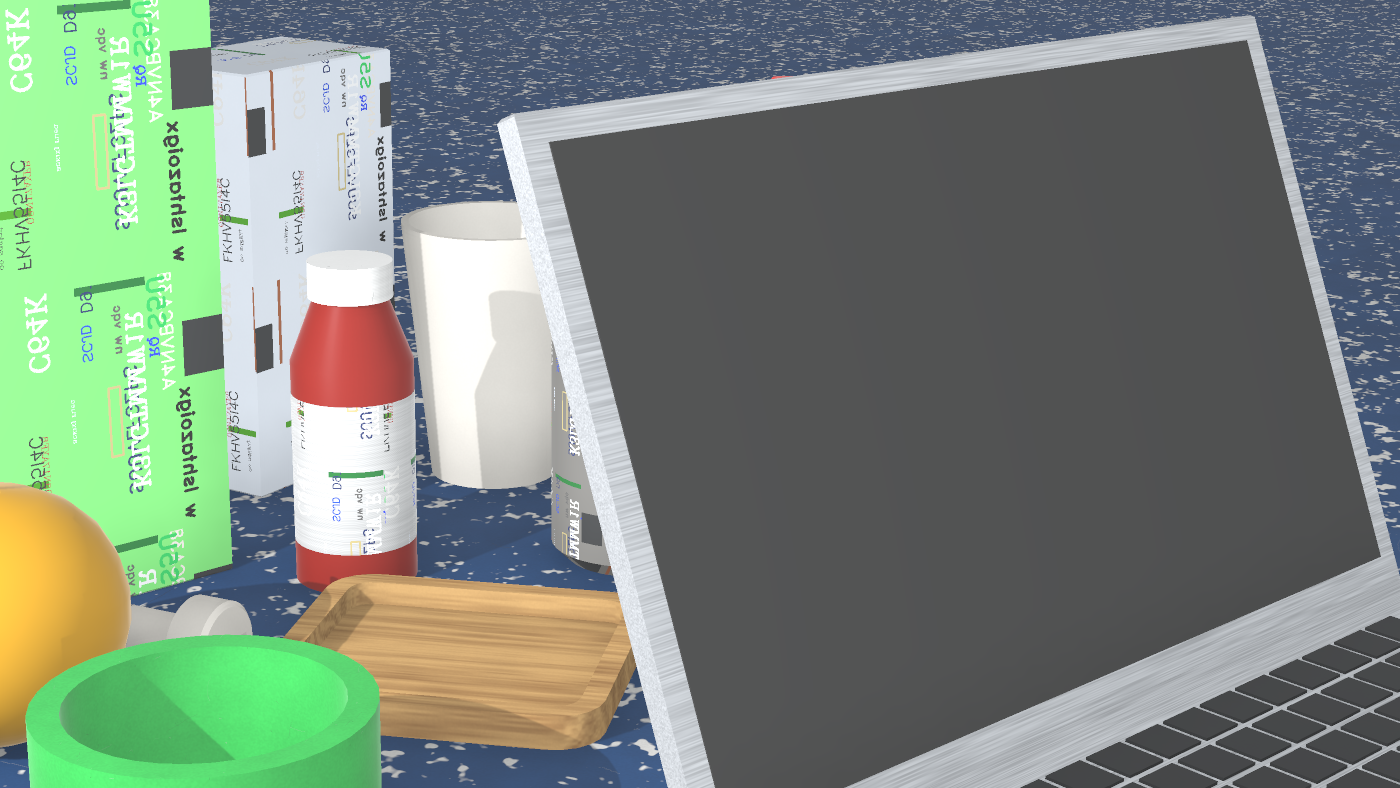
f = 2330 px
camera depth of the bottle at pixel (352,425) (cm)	81
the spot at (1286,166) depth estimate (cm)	83
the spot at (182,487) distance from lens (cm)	83
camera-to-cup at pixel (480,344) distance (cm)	92
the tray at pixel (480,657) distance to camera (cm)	77
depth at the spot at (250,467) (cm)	92
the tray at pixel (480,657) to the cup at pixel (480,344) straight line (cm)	18
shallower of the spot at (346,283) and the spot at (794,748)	spot at (794,748)
